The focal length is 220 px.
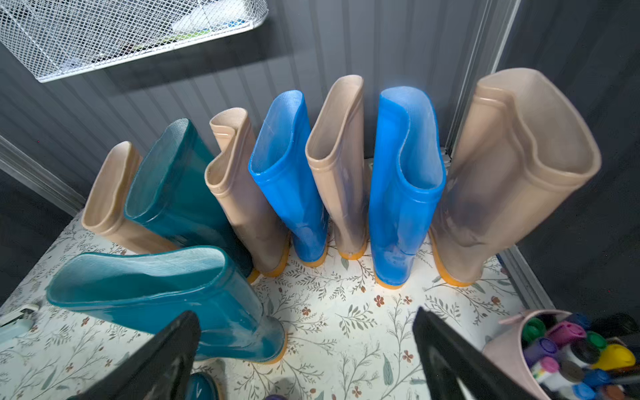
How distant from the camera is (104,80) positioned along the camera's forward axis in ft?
1.622

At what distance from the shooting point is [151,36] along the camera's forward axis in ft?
1.148

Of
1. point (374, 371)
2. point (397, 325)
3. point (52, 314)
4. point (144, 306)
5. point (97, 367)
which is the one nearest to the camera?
point (144, 306)

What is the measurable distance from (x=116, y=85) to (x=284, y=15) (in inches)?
15.99

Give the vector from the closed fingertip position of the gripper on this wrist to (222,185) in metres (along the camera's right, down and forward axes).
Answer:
(-0.094, -0.061, 0.146)

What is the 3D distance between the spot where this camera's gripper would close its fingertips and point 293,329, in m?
0.334

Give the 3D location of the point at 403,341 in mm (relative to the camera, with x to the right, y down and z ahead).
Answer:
(144, 208, 345)

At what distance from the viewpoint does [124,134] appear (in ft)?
1.933

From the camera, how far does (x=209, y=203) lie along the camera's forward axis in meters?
0.318

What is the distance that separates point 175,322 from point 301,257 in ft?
1.168

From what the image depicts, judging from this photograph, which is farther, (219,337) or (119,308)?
(219,337)

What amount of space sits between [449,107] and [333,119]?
408 millimetres

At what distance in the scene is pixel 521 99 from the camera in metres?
0.228

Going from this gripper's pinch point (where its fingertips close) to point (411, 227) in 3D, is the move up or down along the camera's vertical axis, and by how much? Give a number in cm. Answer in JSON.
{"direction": "up", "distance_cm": 2.2}

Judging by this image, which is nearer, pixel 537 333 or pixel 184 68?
pixel 537 333

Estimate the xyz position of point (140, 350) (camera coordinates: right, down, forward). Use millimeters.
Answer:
(-54, 46, 72)

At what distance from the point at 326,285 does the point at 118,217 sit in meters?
0.328

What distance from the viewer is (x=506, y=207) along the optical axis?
214 millimetres

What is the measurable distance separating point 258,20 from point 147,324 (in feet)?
1.207

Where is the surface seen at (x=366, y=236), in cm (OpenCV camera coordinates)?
(10.8, 7.3, 43.0)

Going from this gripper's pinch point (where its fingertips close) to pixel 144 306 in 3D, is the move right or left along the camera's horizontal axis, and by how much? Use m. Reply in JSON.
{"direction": "left", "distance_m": 0.132}

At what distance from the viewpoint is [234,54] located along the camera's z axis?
456mm

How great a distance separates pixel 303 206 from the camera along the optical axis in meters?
0.305

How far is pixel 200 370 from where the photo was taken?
37.3cm

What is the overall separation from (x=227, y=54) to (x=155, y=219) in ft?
1.173

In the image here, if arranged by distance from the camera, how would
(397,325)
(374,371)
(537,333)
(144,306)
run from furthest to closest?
(397,325) > (374,371) > (537,333) > (144,306)

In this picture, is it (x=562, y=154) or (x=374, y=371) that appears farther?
(x=374, y=371)
